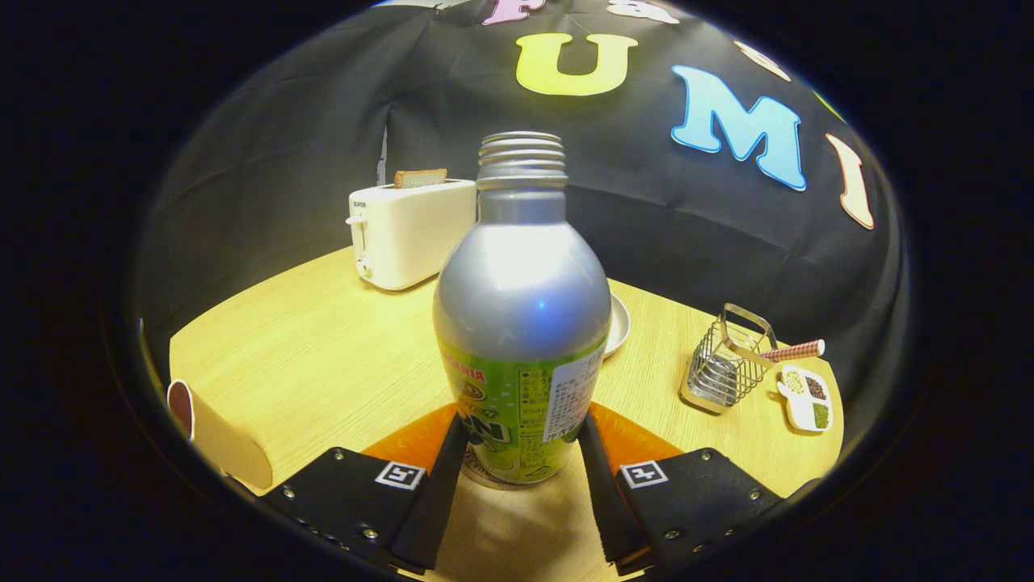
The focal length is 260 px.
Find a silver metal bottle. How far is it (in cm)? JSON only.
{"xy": [522, 293], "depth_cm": 6.9}
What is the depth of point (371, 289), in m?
0.371
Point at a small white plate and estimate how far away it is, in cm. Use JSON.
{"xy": [619, 314], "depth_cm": 32.9}
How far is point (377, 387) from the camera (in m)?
0.212
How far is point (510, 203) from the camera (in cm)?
7.2
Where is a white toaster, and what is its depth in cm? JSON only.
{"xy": [410, 223], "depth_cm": 35.2}
